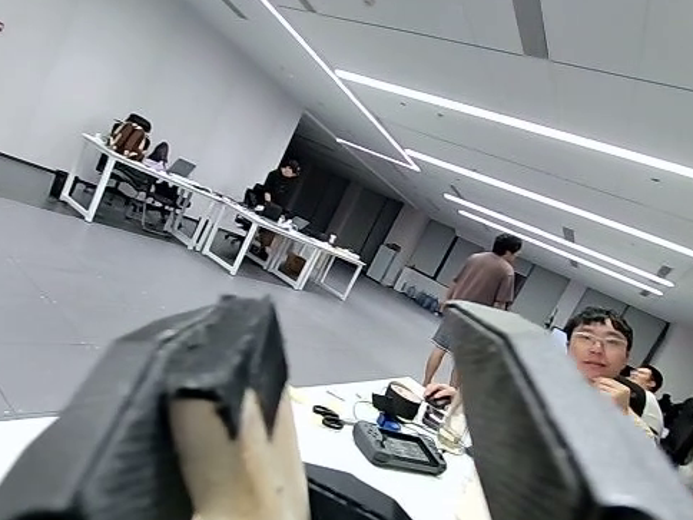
Operator: I want to know how far pixel (x=655, y=3) is from the camera. No need to be exact.
Robot: 2.02 metres
Operator: Which is more close to camera, pixel (x=215, y=416) or pixel (x=655, y=16)?
Robot: pixel (x=215, y=416)
Operator: From pixel (x=225, y=337), how far is pixel (x=655, y=3)? No need to be exact.
Robot: 2.68 metres
Operator: Which one's further back, pixel (x=385, y=466) or pixel (x=225, y=337)?
Robot: pixel (x=385, y=466)
Operator: How far into the scene is pixel (x=530, y=355), counting from the camera? No need to be exact.
Robot: 0.06 metres
